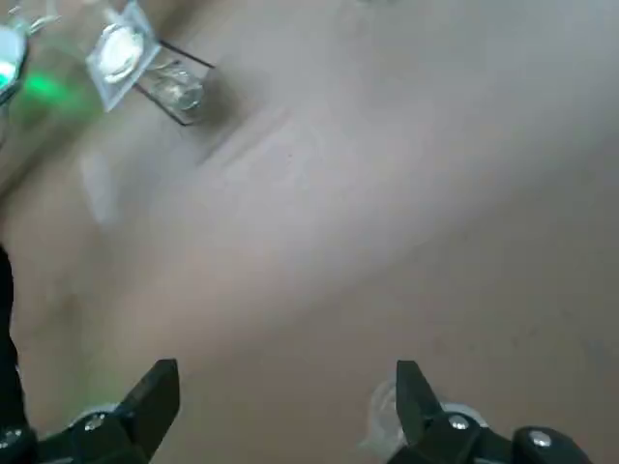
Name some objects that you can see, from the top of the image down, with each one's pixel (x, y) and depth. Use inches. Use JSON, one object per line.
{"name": "clear plastic object", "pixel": [174, 85], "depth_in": 24.1}
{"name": "clear plastic object", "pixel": [385, 436], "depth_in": 17.0}

